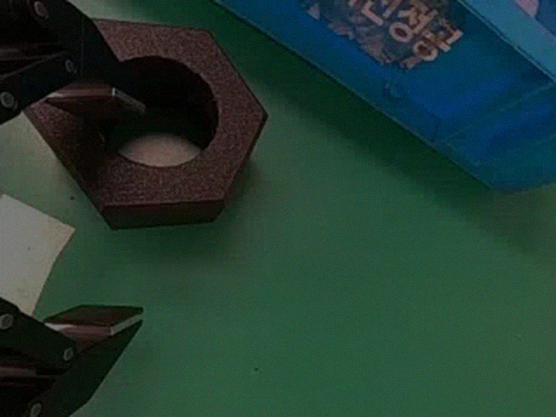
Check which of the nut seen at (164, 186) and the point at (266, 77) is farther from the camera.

The point at (266, 77).

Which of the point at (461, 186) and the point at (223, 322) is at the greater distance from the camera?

The point at (461, 186).

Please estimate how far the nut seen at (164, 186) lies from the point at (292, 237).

89 mm.

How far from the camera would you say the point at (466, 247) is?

260 mm.

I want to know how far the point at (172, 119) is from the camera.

219 mm.

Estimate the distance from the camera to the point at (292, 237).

225 mm.

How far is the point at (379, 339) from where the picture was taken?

228 mm.

